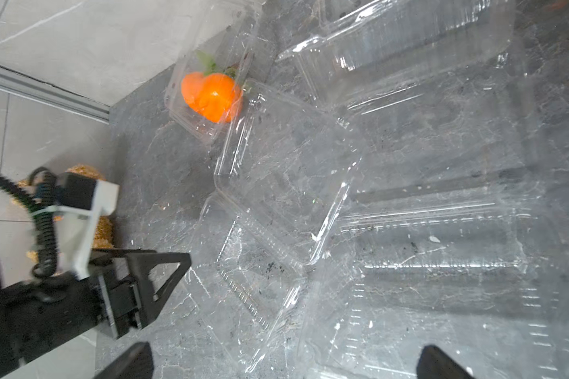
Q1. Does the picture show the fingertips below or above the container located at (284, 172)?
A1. below

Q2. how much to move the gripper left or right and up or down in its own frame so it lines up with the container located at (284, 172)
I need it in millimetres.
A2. left 7, down 38

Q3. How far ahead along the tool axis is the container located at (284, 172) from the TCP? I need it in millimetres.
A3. 272

